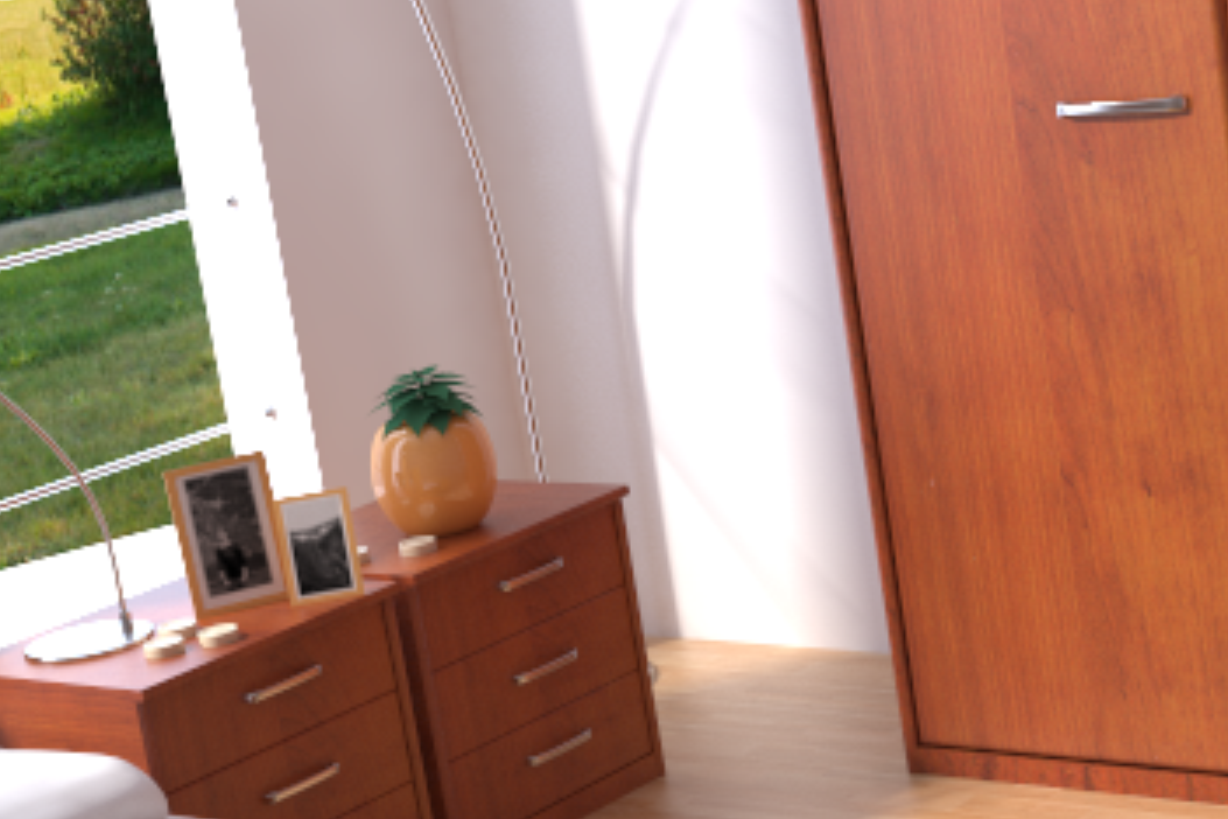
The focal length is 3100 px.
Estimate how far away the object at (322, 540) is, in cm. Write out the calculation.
Edge pixels: (312, 493), (329, 599)
Physical size ≈ 13.6 cm
Size in the image = √((329 - 312)² + (599 - 493)²) = 107 px
Distance from the camera = focal length · physical size / size in the image = 3100 · 13.6 / 107 = 394.0 cm
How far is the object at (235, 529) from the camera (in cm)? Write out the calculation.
Edge pixels: (210, 460), (244, 609)
Physical size ≈ 19.5 cm
Size in the image = √((244 - 210)² + (609 - 460)²) = 153 px
Distance from the camera = focal length · physical size / size in the image = 3100 · 19.5 / 153 = 395.1 cm
